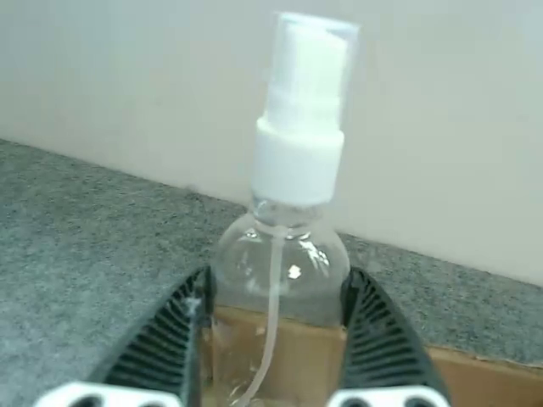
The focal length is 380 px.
Could you work out the distance between the point at column 470, row 83 and the point at column 180, row 237?
[1] 21 centimetres
[2] 32 centimetres
[3] 14 centimetres
1
Find the depth of the point at column 470, row 83.
[1] 22 centimetres
[2] 12 centimetres
1
How far does the point at column 4, row 363 lie from the point of view of this shot?
[1] 10 centimetres
[2] 17 centimetres
2
